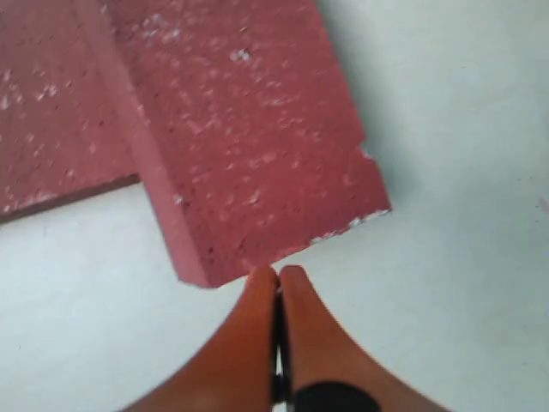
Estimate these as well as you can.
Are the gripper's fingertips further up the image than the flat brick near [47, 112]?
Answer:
No
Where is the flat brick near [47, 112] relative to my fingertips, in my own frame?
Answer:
Left: 122 mm, then up: 29 mm, then forward: 126 mm
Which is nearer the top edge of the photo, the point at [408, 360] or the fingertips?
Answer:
The fingertips
